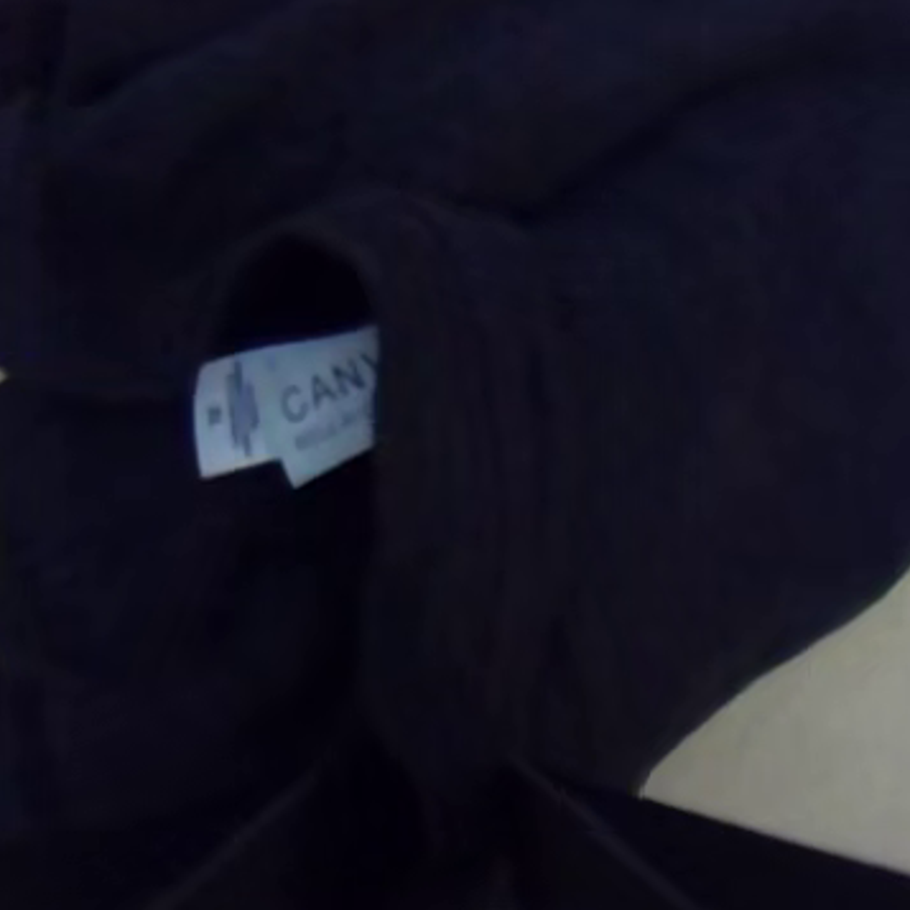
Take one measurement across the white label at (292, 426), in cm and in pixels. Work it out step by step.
True size ≈ 2.0 cm
Endpoints: (276, 345), (304, 482)
Size in pixels = √((304 - 276)² + (482 - 345)²) = 140 px
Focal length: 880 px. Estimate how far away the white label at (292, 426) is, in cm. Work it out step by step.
Distance from the camera = focal length × true size / size in pixels = 880 × 2.0 / 140 = 12.6 cm
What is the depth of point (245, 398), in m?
0.122
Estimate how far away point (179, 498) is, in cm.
12.6
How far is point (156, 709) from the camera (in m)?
0.120
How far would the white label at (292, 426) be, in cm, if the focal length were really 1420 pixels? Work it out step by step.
Distance from the camera = focal length × true size / size in pixels = 1420 × 2.0 / 140 = 20.3 cm
